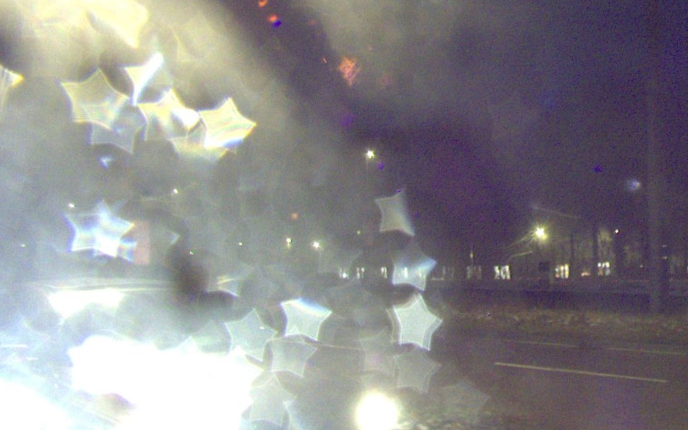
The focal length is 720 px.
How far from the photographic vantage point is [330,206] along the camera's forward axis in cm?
7895

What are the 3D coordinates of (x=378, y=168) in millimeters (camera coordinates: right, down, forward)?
(3335, -4210, 68187)

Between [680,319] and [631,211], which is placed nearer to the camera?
[680,319]

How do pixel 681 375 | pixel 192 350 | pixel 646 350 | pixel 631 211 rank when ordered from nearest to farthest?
pixel 192 350 → pixel 681 375 → pixel 646 350 → pixel 631 211

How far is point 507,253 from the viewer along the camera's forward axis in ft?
212

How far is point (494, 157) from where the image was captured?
68.6 metres

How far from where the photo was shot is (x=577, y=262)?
51.8 m

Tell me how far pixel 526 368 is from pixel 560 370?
1.71ft

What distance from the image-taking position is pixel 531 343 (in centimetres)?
1421

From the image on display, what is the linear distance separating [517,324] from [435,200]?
4677 centimetres

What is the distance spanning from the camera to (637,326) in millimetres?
14176

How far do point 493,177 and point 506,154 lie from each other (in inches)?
99.7

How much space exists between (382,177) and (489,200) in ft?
33.3

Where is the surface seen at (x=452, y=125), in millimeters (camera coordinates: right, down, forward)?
(9910, -7823, 64878)

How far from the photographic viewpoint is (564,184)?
61771 mm

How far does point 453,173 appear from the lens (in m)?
65.0

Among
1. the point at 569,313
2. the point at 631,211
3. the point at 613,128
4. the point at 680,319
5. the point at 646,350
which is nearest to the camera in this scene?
the point at 646,350

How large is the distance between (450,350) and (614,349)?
121 inches

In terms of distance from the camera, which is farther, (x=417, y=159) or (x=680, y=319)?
(x=417, y=159)

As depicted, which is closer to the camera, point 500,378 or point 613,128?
point 500,378

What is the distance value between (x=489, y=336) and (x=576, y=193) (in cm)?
4112

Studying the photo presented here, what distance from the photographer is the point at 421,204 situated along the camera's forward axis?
204 feet

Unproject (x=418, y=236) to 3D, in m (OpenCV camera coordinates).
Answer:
(6.87, 1.88, 65.39)
